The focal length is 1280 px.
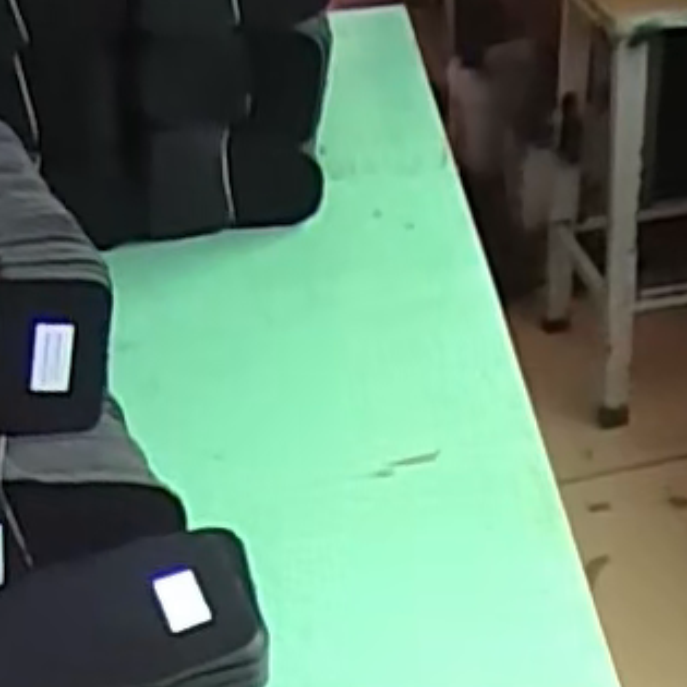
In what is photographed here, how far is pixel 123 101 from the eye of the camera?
98.8cm

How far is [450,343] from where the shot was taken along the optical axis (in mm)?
941

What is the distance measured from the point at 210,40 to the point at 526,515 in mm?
432

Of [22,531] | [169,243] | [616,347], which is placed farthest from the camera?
[616,347]

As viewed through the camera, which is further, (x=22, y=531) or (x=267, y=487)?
(x=267, y=487)

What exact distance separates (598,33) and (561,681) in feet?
3.807

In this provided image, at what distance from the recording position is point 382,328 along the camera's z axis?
967 mm

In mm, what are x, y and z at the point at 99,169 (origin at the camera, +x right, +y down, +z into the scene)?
(-197, -140, 1030)

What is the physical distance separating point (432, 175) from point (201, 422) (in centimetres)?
37.6

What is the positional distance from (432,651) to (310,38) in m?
0.485

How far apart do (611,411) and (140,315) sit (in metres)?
1.166

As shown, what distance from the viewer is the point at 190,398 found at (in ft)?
3.009

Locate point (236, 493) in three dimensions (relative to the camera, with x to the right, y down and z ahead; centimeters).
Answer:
(-6.9, 9.8, 82.8)

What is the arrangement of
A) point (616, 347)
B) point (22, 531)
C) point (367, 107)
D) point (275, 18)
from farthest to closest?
point (616, 347) > point (367, 107) > point (275, 18) > point (22, 531)

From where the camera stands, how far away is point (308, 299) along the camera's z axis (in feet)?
3.302

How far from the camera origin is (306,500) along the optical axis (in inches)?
32.23

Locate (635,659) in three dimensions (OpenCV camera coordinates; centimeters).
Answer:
(37.3, 40.4, 163.4)

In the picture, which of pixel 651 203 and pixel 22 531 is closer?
pixel 22 531

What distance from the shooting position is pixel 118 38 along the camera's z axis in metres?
0.948

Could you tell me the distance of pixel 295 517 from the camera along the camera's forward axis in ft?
2.635

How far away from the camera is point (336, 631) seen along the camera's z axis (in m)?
0.730

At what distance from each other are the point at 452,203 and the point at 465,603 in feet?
1.516

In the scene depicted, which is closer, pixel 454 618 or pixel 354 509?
pixel 454 618
